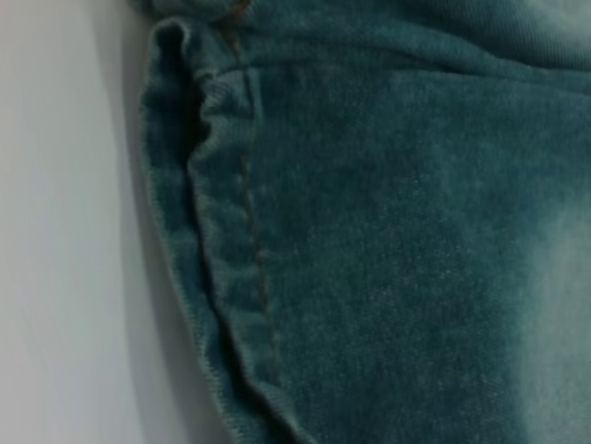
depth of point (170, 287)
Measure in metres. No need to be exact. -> 0.18 m.
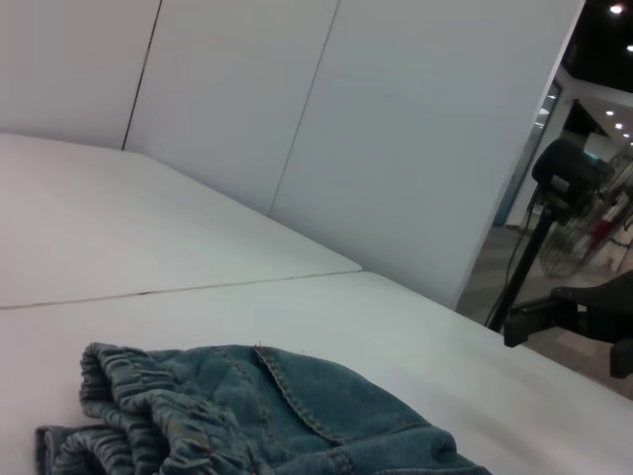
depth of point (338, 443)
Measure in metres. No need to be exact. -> 0.42 m.
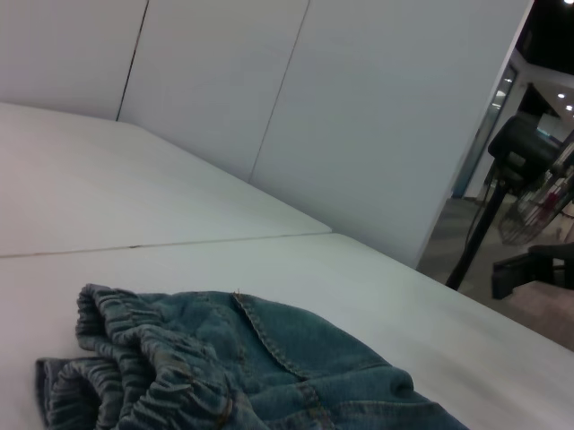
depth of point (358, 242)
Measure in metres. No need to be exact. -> 0.97 m.
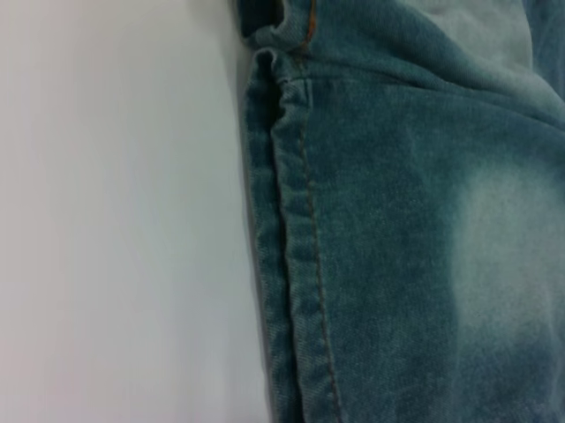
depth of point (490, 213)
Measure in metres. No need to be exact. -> 0.29 m.
